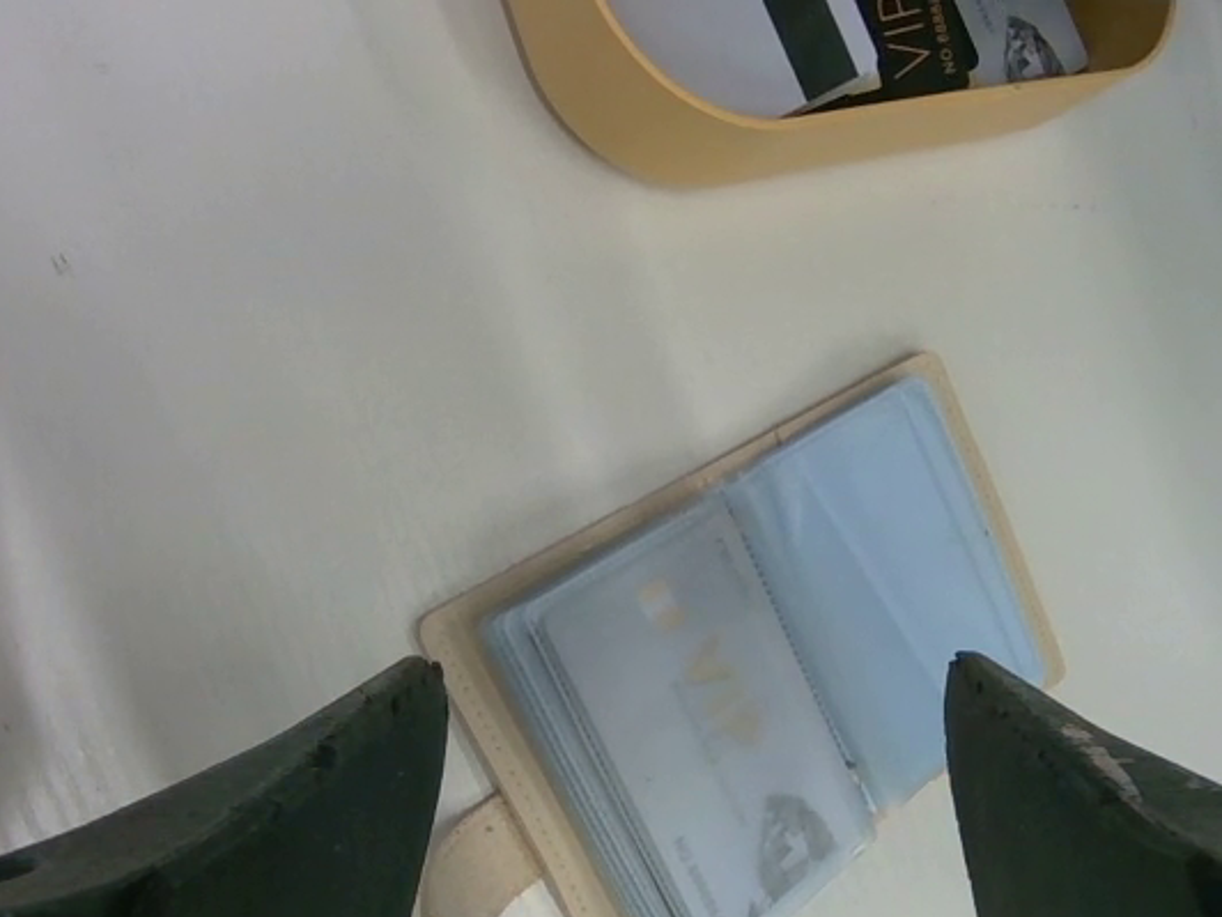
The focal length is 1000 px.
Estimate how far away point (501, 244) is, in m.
0.223
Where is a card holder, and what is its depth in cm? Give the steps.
Position in the image: (814, 515)
Edge pixels: (614, 516), (814, 891)
Apparent span = sqrt((814 - 614)**2 + (891 - 516)**2) = 425 px
Physical span ~ 10.1 cm
Depth = focal length * physical span / apparent span = 1000 * 10.1 / 425 = 23.8 cm
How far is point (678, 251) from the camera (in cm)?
24.4
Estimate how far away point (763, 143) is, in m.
0.216
